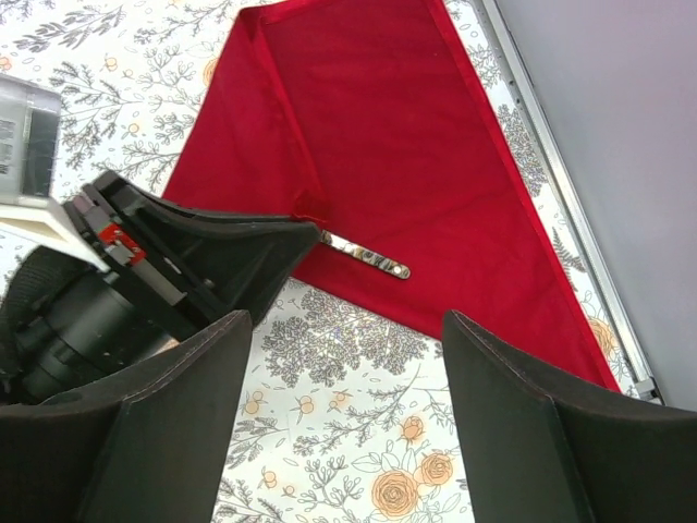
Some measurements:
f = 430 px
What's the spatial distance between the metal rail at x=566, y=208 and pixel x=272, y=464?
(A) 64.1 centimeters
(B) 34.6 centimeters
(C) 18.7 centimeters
(B) 34.6 centimeters

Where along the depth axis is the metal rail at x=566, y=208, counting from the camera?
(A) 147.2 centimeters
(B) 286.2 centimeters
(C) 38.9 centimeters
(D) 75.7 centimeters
(C) 38.9 centimeters

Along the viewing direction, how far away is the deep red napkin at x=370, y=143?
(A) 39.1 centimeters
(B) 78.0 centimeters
(A) 39.1 centimeters

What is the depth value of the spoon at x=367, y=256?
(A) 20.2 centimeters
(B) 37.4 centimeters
(B) 37.4 centimeters

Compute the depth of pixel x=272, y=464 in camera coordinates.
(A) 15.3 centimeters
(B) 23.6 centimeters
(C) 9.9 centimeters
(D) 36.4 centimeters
(D) 36.4 centimeters

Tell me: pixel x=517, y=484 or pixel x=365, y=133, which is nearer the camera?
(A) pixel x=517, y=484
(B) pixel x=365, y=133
(A) pixel x=517, y=484

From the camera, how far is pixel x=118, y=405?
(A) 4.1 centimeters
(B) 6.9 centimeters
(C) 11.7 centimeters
(B) 6.9 centimeters

